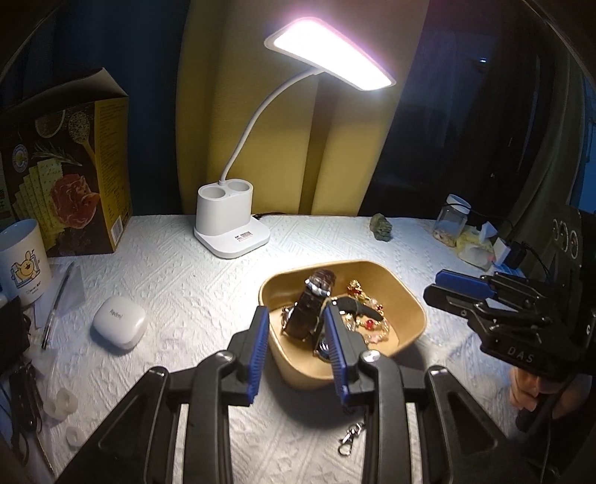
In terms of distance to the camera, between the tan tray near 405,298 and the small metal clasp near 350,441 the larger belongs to the tan tray.
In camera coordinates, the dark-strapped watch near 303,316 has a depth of 198 millimetres.
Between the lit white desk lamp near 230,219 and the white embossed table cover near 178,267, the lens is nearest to the white embossed table cover.
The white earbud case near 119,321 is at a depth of 165 millimetres.
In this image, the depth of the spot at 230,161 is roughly 292 millimetres.
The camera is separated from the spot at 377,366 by 67 millimetres.
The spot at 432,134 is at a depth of 487 millimetres.
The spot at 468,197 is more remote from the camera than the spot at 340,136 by 216 millimetres.
